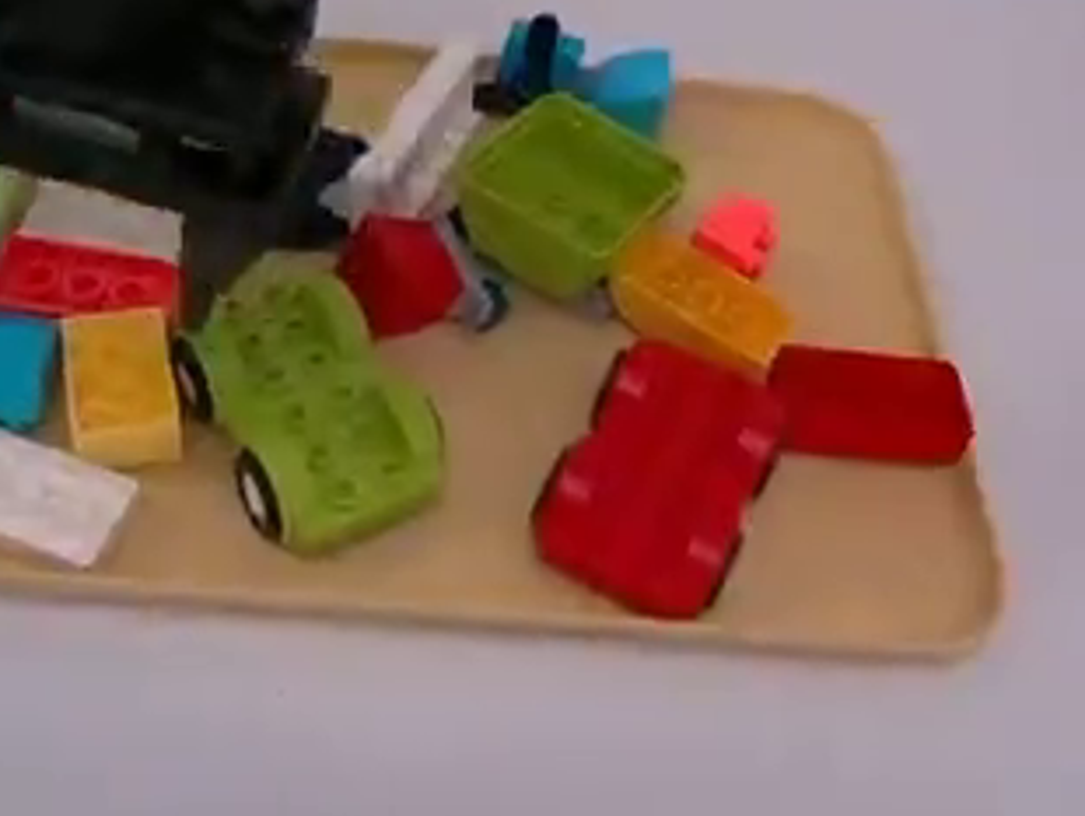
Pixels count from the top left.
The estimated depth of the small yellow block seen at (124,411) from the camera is 0.42 m.
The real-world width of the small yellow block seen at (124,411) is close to 0.03 m.
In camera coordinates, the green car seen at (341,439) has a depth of 0.42 m.
